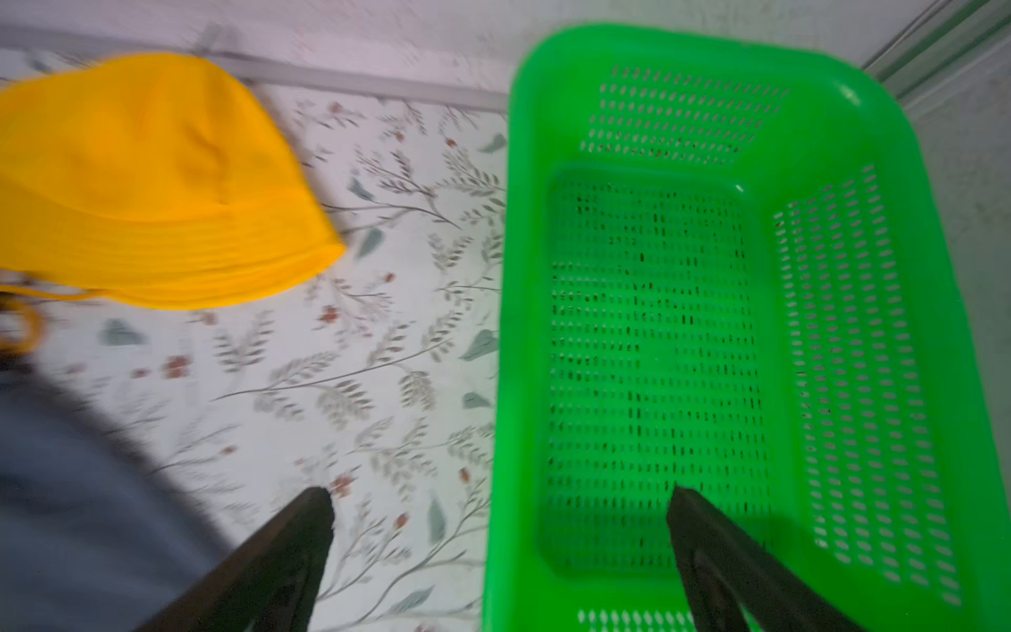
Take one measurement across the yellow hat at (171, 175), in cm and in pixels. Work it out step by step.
Physical span ≈ 18.6 cm
Endpoints: (171, 54), (171, 308)
Span in the image = 308 - 54 = 254 px
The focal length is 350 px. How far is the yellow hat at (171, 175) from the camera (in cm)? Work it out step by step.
Depth = focal length * physical span / span in the image = 350 * 18.6 / 254 = 25.6 cm
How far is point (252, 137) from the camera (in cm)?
27.8
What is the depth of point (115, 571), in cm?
22.6
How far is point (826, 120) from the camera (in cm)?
25.1
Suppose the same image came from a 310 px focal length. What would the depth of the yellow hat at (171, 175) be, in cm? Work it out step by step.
Depth = focal length * physical span / span in the image = 310 * 18.6 / 254 = 22.7 cm
